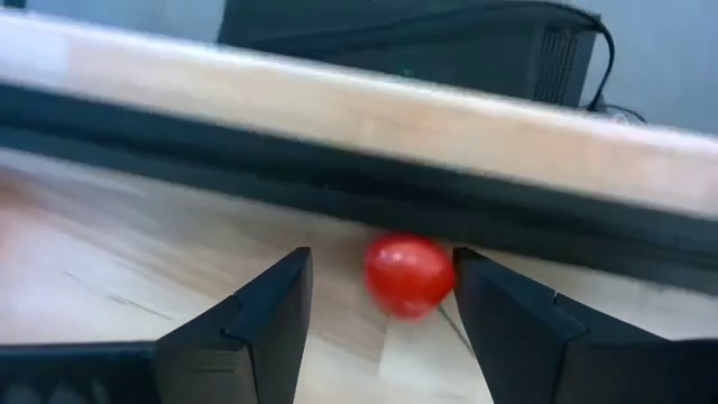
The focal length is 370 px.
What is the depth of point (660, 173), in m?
0.104
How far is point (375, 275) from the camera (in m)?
0.107
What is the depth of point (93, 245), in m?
0.131
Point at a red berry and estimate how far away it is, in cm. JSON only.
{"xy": [408, 275], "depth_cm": 10.3}
